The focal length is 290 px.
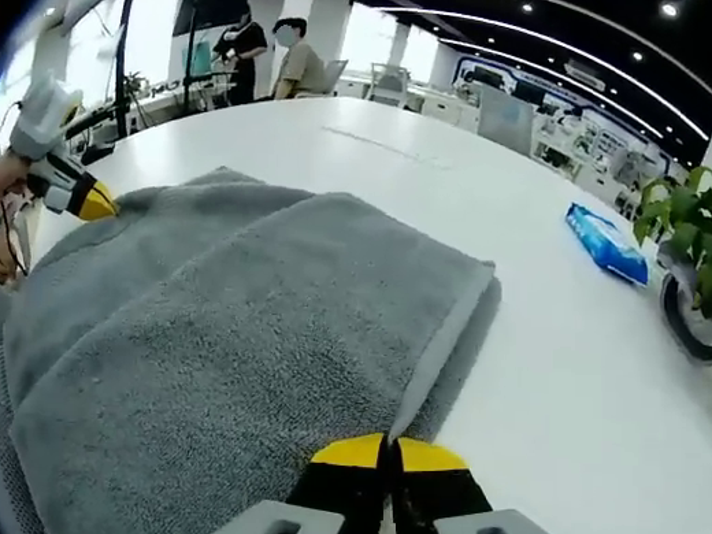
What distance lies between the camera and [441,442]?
0.114 metres

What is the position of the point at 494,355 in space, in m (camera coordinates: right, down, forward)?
(0.088, 0.055, 0.161)

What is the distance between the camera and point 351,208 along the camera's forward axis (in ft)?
0.732

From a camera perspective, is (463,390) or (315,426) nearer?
(315,426)

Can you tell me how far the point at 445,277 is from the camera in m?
0.179

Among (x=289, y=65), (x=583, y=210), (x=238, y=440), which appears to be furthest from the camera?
(x=289, y=65)

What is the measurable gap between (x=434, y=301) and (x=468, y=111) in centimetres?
266.2

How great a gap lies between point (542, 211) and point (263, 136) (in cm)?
50.3

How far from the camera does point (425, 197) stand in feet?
1.094

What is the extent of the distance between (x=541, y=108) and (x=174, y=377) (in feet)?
19.466

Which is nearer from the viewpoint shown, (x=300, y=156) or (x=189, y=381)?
(x=189, y=381)

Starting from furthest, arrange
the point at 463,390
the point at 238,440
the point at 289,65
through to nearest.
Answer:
the point at 289,65, the point at 463,390, the point at 238,440

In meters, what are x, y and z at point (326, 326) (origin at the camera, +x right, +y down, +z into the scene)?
(-0.014, 0.029, 0.137)

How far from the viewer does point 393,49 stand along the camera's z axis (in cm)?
421.0

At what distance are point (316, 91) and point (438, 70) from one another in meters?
4.377

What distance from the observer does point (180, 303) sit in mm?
137

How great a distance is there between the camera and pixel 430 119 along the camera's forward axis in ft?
3.175

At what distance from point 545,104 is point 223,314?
597.0 cm

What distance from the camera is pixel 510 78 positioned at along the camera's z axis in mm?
3892

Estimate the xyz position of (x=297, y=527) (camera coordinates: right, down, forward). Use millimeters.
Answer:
(-16, 59, 45)

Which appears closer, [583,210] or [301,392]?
[301,392]

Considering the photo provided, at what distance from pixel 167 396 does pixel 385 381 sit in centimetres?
10.1

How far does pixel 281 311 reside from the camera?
0.141m
